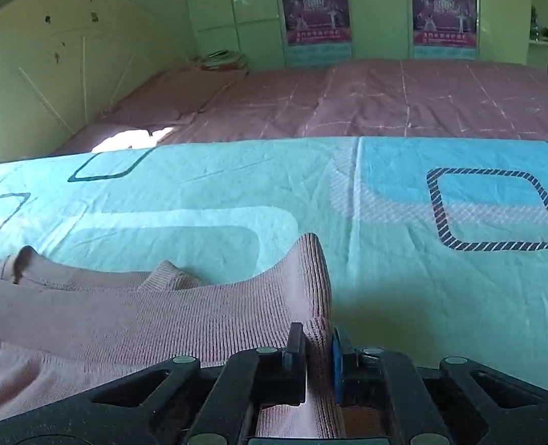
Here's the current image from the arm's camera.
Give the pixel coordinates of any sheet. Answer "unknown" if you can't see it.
x=472, y=287

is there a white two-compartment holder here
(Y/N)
N.

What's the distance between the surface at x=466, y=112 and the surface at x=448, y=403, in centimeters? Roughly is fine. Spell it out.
One hundred ten centimetres.

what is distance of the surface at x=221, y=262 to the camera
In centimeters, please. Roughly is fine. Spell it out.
Twenty-six centimetres.

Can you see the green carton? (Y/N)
N.

